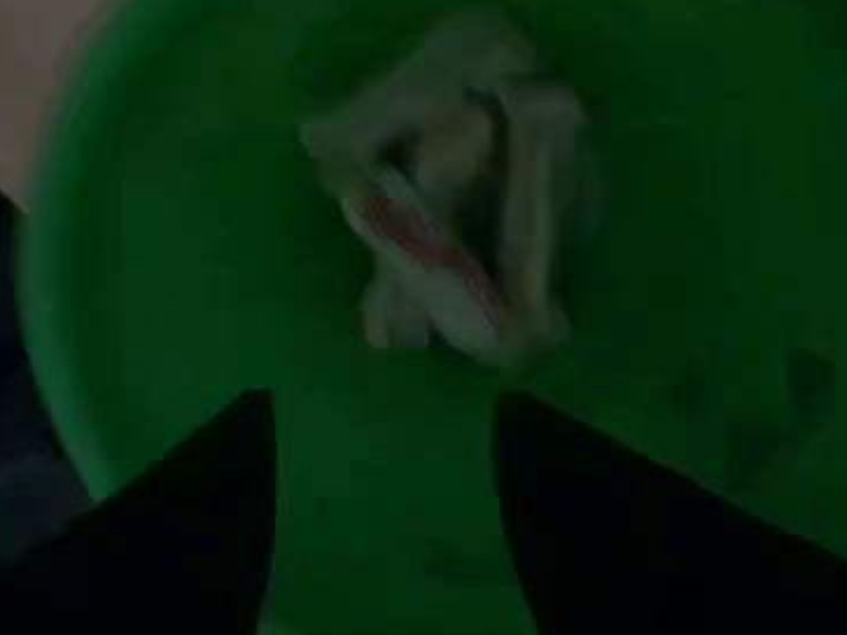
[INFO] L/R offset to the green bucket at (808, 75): right: 0.073 meters
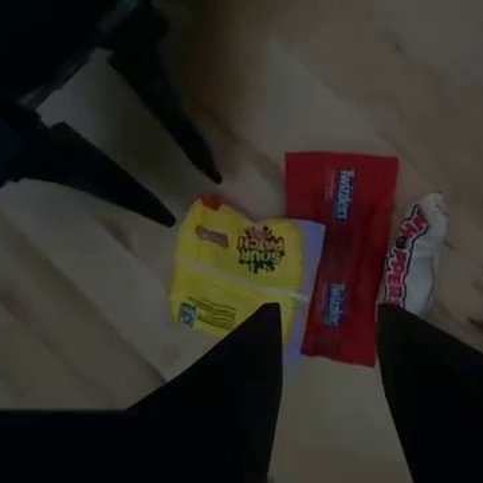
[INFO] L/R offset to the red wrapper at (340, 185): right: 0.013 meters
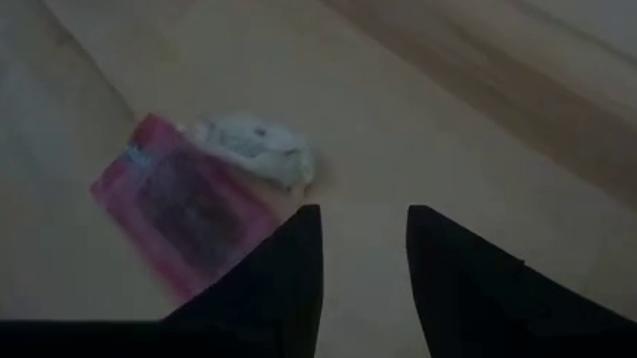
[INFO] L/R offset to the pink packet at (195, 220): left: 0.071 meters
